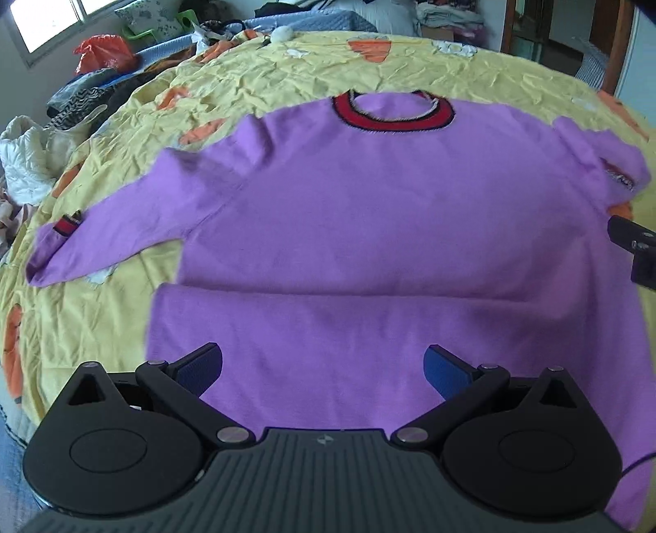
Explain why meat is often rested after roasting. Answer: Resting helps the meat hold on to its juices when it is sliced.
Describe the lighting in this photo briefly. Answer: soft indoor daylight
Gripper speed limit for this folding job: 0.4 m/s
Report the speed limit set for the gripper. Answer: 0.4 m/s
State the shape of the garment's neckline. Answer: rounded
Looking at this photo, is the surface at (312, 268) or the bed near (286, 70) farther from where the picture was taken? Answer: The bed near (286, 70)
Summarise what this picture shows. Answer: A purple long garment with red and black trim is spread out on a yellow patterned bed cover, with a dark gripper in the foreground.
